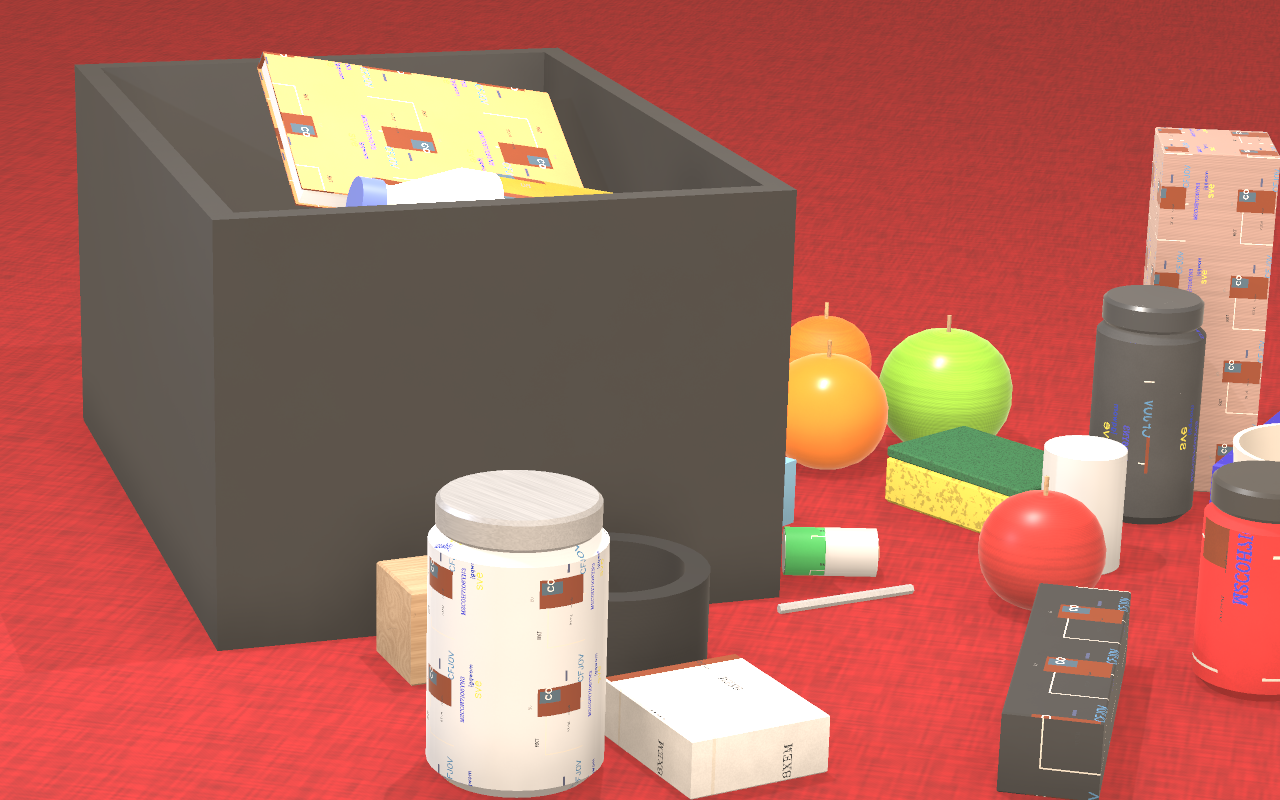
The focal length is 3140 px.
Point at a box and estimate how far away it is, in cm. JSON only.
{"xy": [1217, 264], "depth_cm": 180.7}
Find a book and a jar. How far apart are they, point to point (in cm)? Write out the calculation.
Book: pixel (403, 127), depth ≈ 179.5 cm
Jar: pixel (1151, 394), depth ≈ 175.9 cm
Gap in the image plane ≈ 44.8 cm
Depth gap = 179.5 - 175.9 = 3.6 cm
Distance = √(gap in the image plane² + depth gap²) = √(44.8² + 3.6²) = 44.9 cm
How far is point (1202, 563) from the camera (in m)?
1.538
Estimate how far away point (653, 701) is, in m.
1.439
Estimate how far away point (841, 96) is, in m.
2.962
